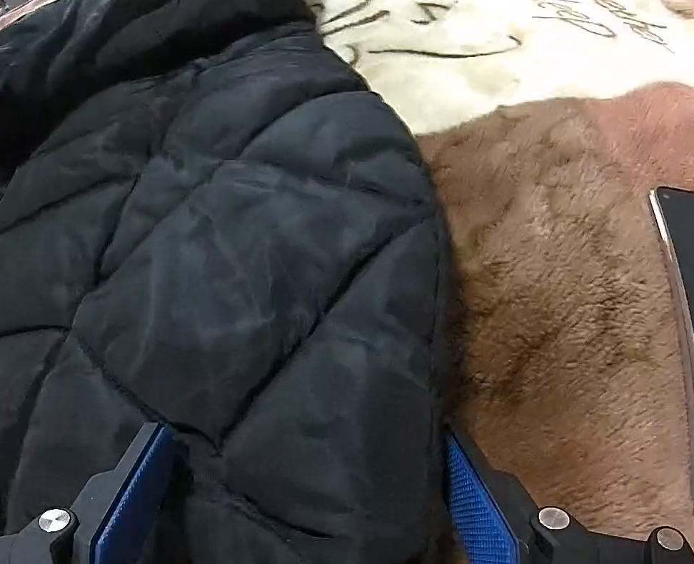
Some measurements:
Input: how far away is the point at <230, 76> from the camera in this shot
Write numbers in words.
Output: Nine inches.
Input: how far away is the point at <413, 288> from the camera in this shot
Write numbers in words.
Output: Four inches.
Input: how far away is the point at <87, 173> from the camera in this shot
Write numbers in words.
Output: Eight inches.
